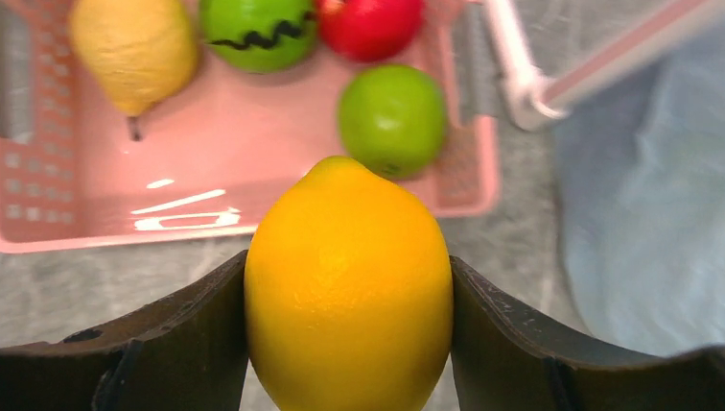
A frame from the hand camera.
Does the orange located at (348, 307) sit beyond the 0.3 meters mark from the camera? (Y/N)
N.
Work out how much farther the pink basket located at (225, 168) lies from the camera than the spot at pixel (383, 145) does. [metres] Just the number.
0.047
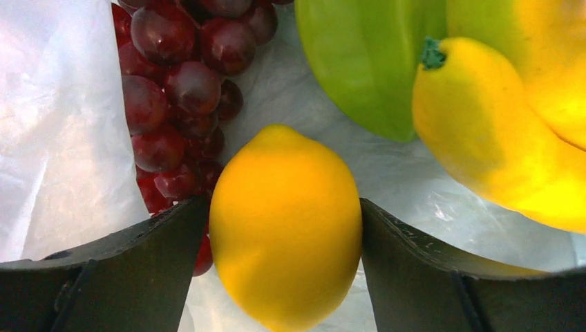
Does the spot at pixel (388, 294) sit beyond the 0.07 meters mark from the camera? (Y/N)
Y.
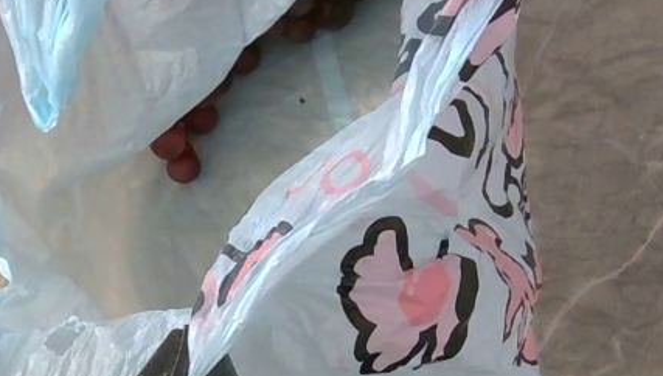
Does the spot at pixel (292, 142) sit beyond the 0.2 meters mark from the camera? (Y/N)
Y.
